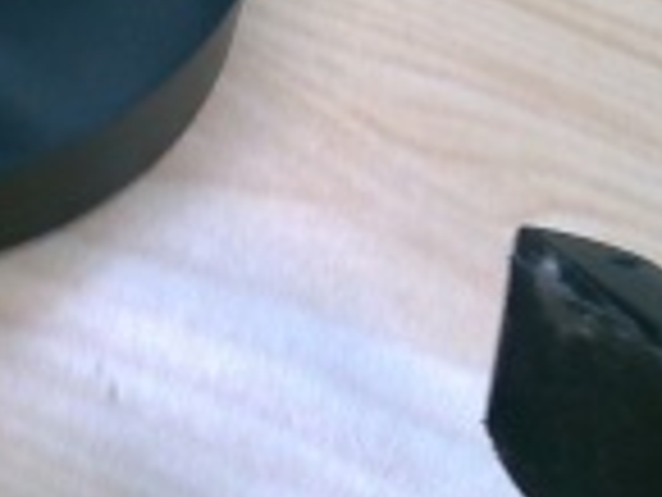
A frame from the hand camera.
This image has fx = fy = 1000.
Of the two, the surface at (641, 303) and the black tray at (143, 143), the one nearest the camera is the surface at (641, 303).
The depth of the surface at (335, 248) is 18.8 centimetres.
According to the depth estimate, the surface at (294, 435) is 16.9 centimetres from the camera.
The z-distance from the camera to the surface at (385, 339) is 18.3 centimetres.
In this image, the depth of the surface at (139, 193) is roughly 18.2 centimetres.
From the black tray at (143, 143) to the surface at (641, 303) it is 10.1 centimetres.
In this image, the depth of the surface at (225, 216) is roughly 18.5 centimetres.
